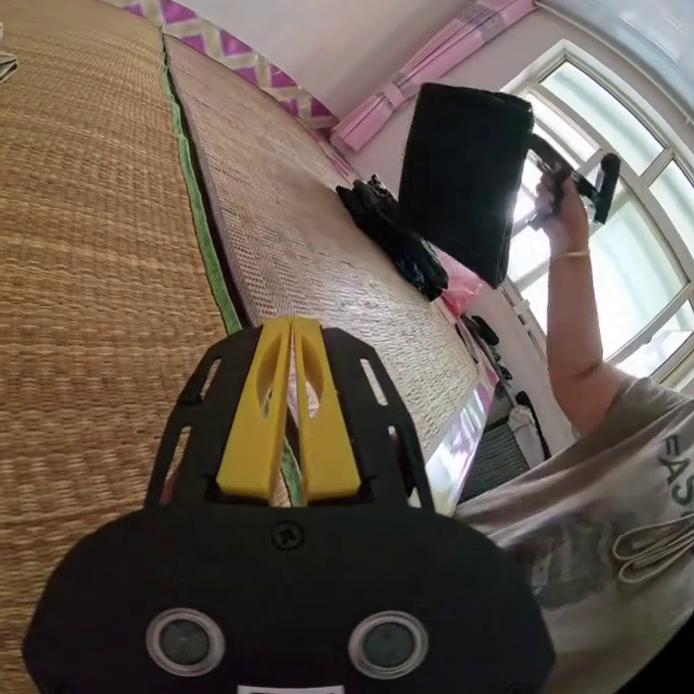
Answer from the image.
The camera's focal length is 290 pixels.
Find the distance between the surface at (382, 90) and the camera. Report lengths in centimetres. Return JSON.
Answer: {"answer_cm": 181.6}
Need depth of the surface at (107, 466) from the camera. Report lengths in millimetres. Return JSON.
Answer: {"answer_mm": 122}
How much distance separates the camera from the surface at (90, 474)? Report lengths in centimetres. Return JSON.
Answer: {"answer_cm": 11.1}
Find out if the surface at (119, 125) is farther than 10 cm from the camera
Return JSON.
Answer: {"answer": true}
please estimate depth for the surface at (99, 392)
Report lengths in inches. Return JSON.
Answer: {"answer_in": 5.4}
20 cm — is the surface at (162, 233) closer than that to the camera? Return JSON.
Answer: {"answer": false}
